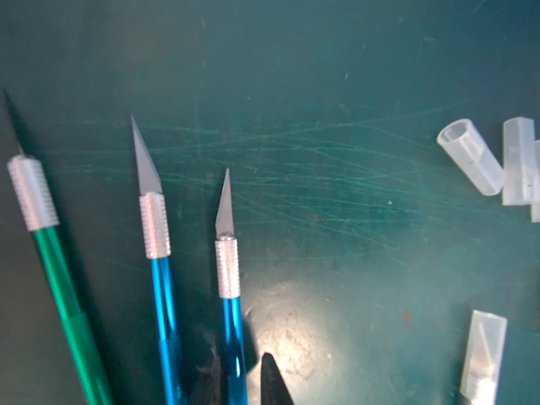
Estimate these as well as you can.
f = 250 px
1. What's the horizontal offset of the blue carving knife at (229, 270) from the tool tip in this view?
Around 0.004 metres to the left.
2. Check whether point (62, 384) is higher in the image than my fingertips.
No.
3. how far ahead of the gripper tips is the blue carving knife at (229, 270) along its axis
Approx. 0.010 metres.
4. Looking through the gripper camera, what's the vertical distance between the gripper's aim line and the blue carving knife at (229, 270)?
Go 0.030 metres up.
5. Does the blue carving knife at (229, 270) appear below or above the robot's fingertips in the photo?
In the photo, the blue carving knife at (229, 270) is above the robot's fingertips.
